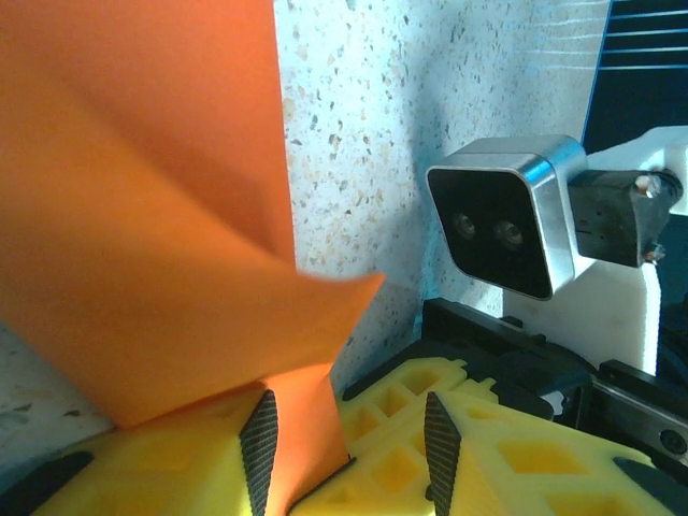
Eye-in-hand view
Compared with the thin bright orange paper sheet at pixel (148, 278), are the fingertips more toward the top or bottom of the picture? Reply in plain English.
The fingertips are nearer the bottom of the picture than the thin bright orange paper sheet at pixel (148, 278).

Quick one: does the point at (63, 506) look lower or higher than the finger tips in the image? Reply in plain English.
The point at (63, 506) is lower in the image.

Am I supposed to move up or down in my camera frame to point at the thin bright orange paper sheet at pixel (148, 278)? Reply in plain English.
Move the hand up.

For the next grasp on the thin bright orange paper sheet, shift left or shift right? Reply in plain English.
Left.

